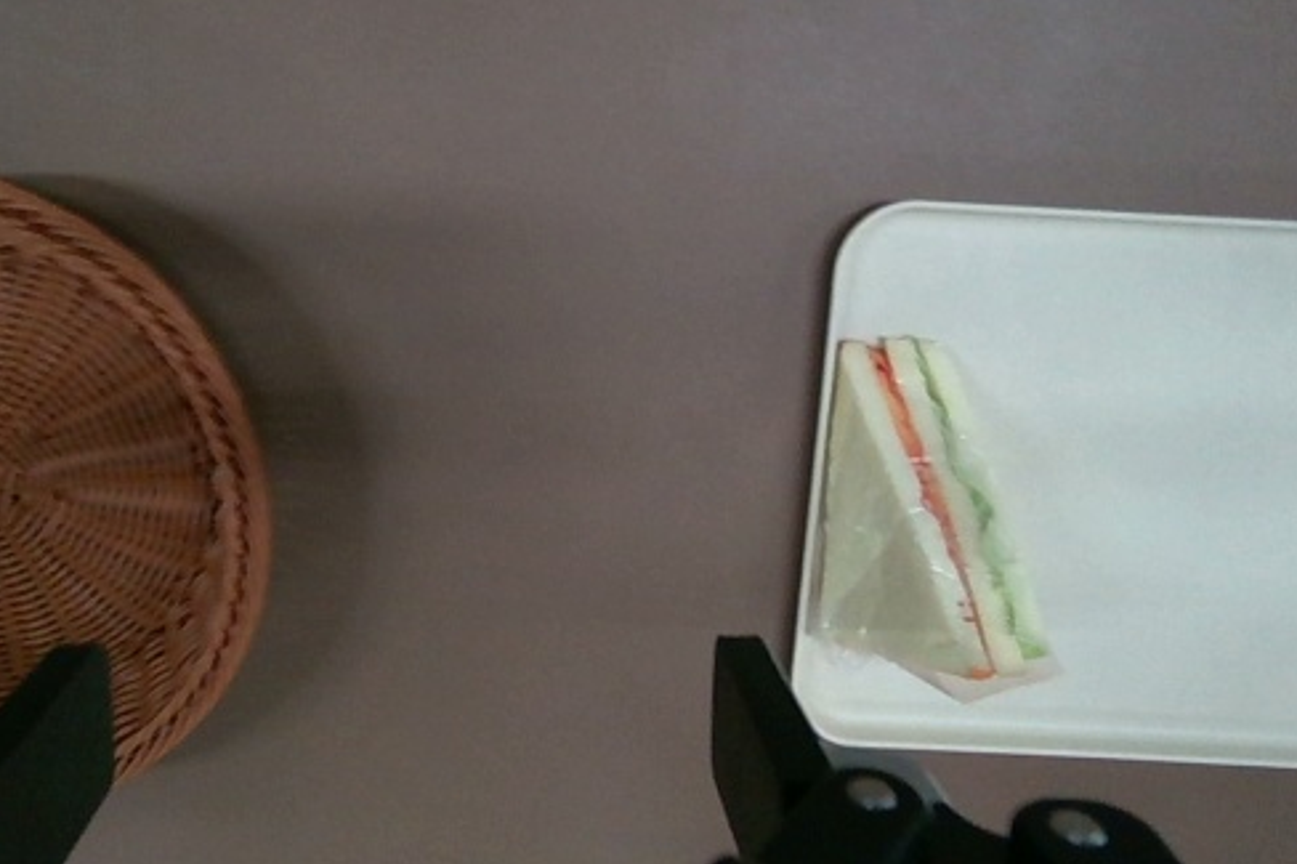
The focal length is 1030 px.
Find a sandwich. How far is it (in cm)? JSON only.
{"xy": [928, 525], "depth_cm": 41.5}
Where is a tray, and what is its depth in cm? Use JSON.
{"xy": [1213, 450], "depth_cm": 47.5}
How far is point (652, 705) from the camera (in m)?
0.507
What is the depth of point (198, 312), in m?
0.474
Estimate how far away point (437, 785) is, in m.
0.517
